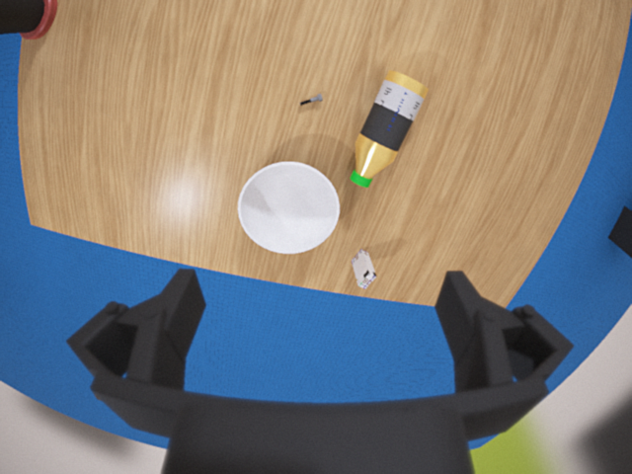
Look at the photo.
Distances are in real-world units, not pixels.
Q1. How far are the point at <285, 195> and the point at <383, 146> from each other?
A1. 6.5 inches

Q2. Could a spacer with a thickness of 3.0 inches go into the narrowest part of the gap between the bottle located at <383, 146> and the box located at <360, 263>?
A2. yes

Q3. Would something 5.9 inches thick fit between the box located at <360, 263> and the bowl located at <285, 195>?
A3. no

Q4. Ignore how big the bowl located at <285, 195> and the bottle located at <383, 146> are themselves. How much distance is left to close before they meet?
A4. 1.1 inches

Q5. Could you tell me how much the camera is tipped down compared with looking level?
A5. 58 deg

